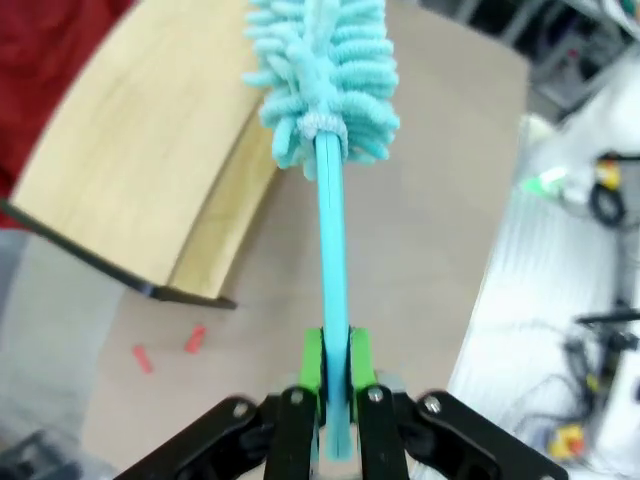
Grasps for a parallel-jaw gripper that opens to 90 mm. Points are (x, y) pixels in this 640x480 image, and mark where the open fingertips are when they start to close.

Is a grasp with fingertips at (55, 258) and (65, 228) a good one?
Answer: No

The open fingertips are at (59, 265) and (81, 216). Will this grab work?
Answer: No

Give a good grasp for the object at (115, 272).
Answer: [[93, 283], [108, 244]]

